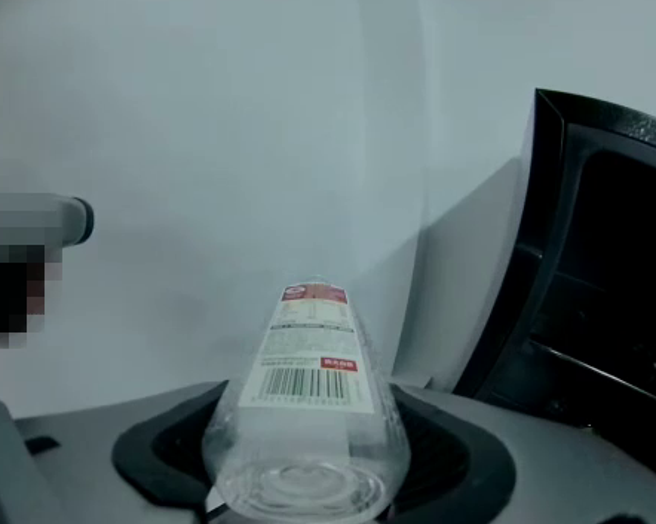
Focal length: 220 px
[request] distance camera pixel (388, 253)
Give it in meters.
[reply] approximately 0.546 meters
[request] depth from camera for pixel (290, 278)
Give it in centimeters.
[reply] approximately 45.5 centimeters
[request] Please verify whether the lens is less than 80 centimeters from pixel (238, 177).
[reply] yep
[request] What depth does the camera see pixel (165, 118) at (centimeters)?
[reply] approximately 22.3 centimeters
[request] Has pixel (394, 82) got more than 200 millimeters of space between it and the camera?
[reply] yep
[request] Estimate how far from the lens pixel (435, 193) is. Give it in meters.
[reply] approximately 0.491 meters
